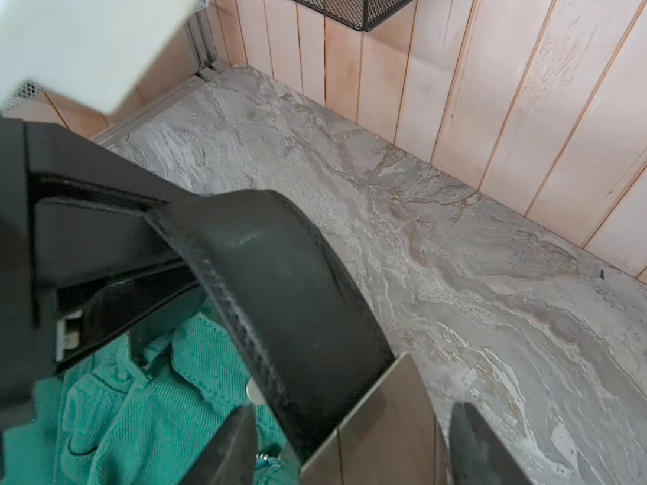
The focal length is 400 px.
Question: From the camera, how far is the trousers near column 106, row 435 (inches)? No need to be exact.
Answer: roughly 15in

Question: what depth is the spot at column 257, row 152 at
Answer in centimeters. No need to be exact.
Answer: roughly 61cm

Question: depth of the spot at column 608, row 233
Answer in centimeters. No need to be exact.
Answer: roughly 46cm

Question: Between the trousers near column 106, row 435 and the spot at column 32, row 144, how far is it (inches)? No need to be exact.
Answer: roughly 14in

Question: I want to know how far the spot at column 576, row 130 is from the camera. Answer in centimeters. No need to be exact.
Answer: roughly 41cm

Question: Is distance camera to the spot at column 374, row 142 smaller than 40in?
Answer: yes

